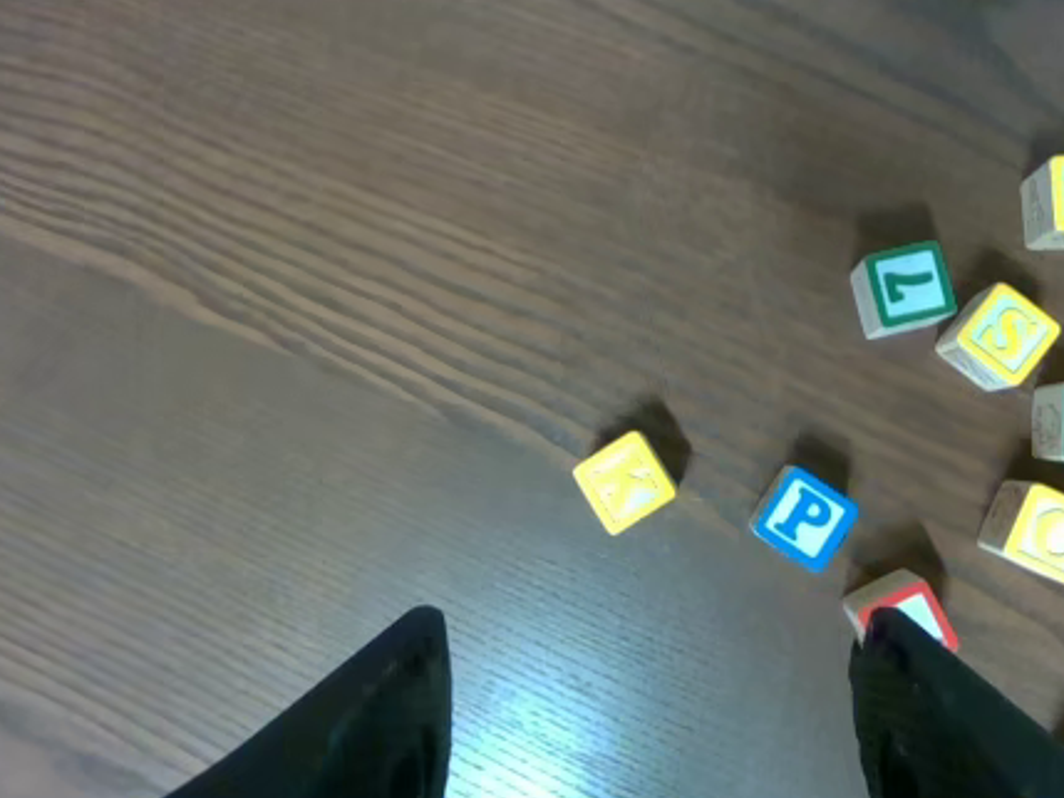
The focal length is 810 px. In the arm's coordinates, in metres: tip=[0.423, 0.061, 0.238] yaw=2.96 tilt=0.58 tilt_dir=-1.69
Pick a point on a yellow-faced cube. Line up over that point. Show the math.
Yellow-faced cube: pixel (626, 484)
Going straight down, the gripper lands at: (664, 525)
Error right in the picture: about -0.014 m
Error up in the picture: about 0.017 m
Picture right, in the arm's axes = (cos(yaw), sin(yaw)) = (cos(2.96), sin(2.96)) = (-0.984, 0.181)
Picture up, in the arm's axes = (-sin(yaw), cos(yaw)) = (-0.181, -0.984)
Move = error right * picture right + error up * picture up = -0.014 * (-0.984, 0.181) + 0.017 * (-0.181, -0.984) = (0.011, -0.019) m
Target = tip + move = (0.423, 0.061) + (0.011, -0.019) = (0.434, 0.042) m
Distance to move = sqrt(0.011^2 + (-0.019)^2) = 0.022 m
Lined up before the move (within 0.02 m)? 0.022 >= 0.02, so no
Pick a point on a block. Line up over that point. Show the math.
Block: pixel (995, 343)
Going straight down, the gripper lands at: (664, 525)
Error right in the picture: about 0.127 m
Error up in the picture: about 0.072 m
Picture right, in the arm's axes = (cos(yaw), sin(yaw)) = (cos(2.96), sin(2.96)) = (-0.984, 0.181)
Picture up, in the arm's axes = (-sin(yaw), cos(yaw)) = (-0.181, -0.984)
Move = error right * picture right + error up * picture up = 0.127 * (-0.984, 0.181) + 0.072 * (-0.181, -0.984) = (-0.138, -0.048) m
Target = tip + move = (0.423, 0.061) + (-0.138, -0.048) = (0.285, 0.013) m
Distance to move = sqrt((-0.138)^2 + (-0.048)^2) = 0.146 m
Lined up before the move (within 0.02 m)? 0.146 >= 0.02, so no
